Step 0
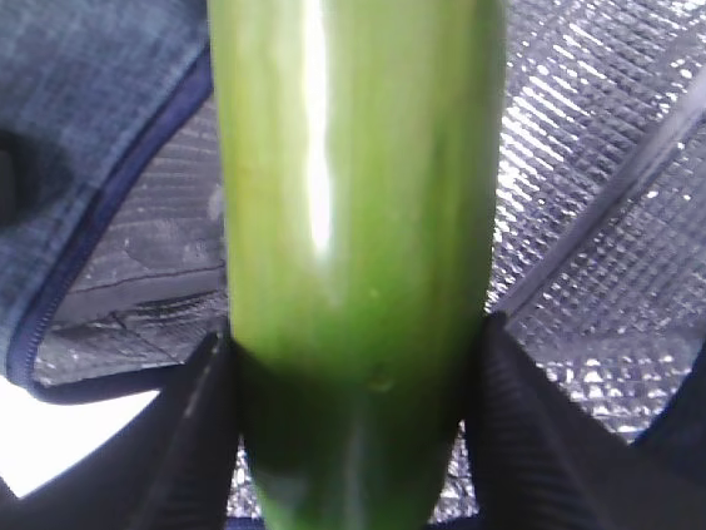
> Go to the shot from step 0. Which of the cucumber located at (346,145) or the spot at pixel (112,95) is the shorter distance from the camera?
I'd say the cucumber located at (346,145).
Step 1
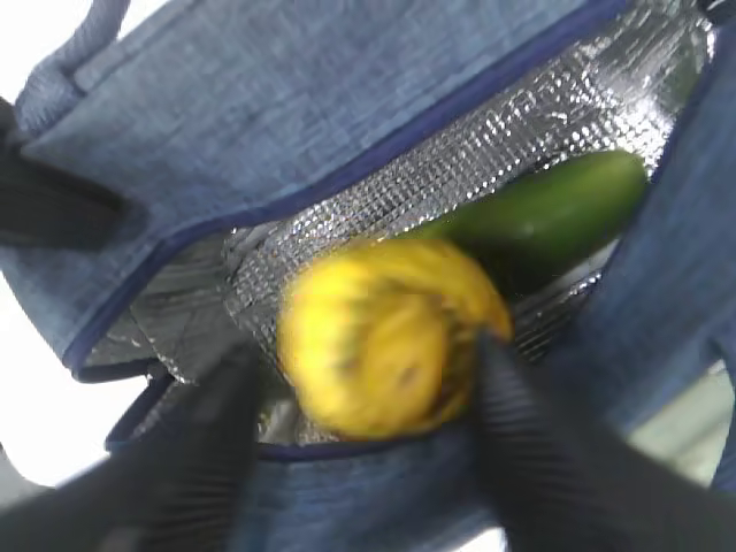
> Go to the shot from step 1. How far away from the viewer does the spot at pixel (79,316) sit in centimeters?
Depth: 17.3 cm.
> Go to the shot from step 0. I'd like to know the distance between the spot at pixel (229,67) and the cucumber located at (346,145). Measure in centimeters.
2.3 cm
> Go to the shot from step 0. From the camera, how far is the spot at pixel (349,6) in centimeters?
8.0 cm or so.
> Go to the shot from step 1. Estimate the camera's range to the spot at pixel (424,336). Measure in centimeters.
About 10.9 cm from the camera.
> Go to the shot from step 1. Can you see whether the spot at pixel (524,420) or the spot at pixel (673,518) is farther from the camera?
My answer is the spot at pixel (524,420).
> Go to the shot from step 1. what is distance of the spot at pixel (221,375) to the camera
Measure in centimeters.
Looks like 9.8 cm.
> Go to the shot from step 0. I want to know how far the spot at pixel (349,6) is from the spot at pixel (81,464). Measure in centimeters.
Just about 6.6 cm.
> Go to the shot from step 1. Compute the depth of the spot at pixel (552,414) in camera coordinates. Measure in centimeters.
Its depth is about 8.6 cm.
